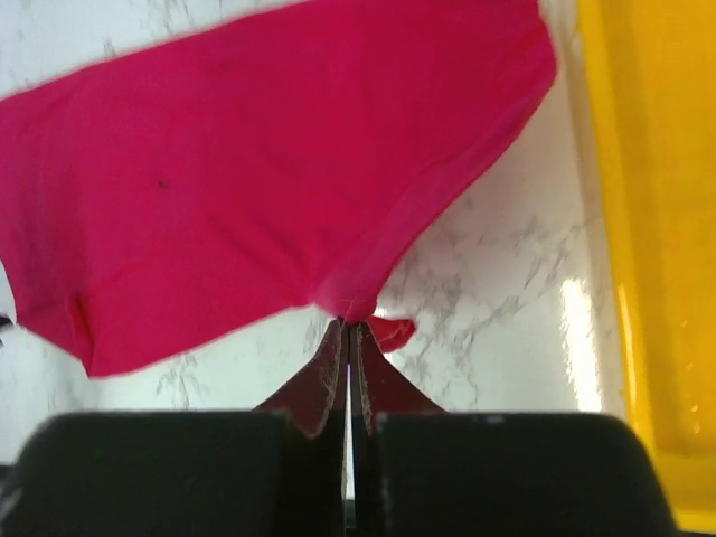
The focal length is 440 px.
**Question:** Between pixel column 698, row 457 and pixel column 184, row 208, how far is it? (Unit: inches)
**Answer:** 18.2 inches or so.

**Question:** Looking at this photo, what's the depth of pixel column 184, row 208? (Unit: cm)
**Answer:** Somewhere near 43.5 centimetres.

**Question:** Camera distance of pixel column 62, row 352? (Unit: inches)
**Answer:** It's 20.4 inches away.

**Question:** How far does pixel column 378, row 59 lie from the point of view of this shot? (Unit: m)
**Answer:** 0.356 metres.

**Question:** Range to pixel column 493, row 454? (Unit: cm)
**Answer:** Around 3.2 centimetres.

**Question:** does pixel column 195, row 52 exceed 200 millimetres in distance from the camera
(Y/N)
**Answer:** Y

